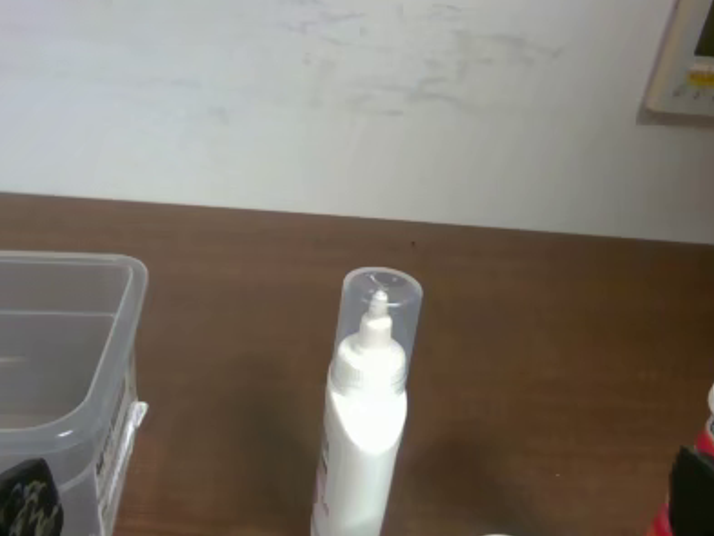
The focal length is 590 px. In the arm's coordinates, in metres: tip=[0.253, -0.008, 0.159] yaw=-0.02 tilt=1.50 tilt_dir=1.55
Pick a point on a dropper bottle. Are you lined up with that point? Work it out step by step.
Dropper bottle: at (369, 433)
Going straight down, the gripper lands: below the picture
Error right in the picture ≈ 0.017 m
Error up in the picture ≈ 0.096 m
Picture right, in the arm's axes = (cos(yaw), sin(yaw)) = (cos(-0.02), sin(-0.02)) = (1.000, -0.020)
Picture up, in the arm's axes = (-sin(yaw), cos(yaw)) = (0.020, 1.000)
Move = error right × picture right + error up × picture up = 0.017 × (1.000, -0.020) + 0.096 × (0.020, 1.000) = (0.019, 0.096) m
Goal = tip + move = (0.253, -0.008) + (0.019, 0.096) = (0.272, 0.088) m
Length of the move = √(0.019² + 0.096²) = 0.098 m
Lined up (within 0.02 m)? 0.098 ≥ 0.02, so no
